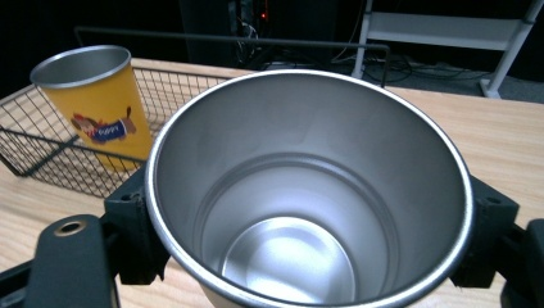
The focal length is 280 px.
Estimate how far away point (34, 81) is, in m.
0.235
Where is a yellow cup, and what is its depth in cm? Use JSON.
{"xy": [93, 101], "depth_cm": 24.3}
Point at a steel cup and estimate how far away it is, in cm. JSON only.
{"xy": [308, 192], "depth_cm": 11.5}
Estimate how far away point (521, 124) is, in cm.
33.6
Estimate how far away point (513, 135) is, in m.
0.322
